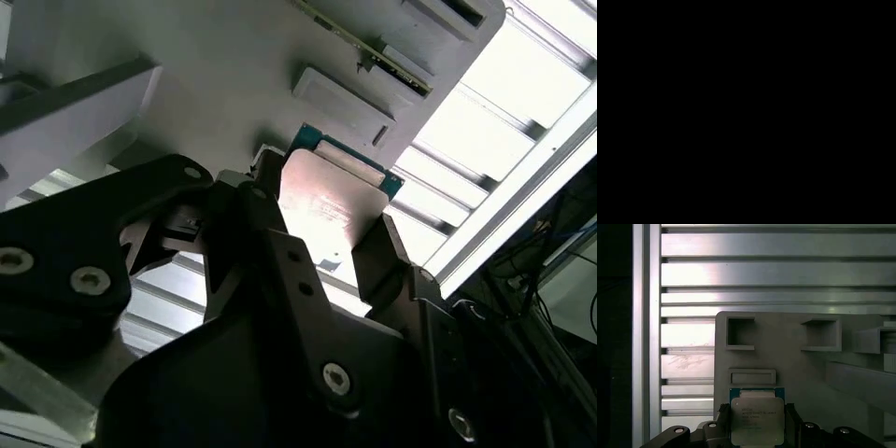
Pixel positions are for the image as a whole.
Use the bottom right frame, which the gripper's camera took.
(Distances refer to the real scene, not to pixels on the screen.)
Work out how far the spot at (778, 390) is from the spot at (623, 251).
130.4 cm

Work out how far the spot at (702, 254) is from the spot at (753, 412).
20.3 cm

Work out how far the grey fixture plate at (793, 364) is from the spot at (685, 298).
16.2 cm

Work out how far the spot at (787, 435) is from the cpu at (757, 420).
2.6 cm

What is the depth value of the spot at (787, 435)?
14.0 cm

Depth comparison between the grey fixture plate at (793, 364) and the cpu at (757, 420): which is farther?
the grey fixture plate

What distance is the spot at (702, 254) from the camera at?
24.1 cm

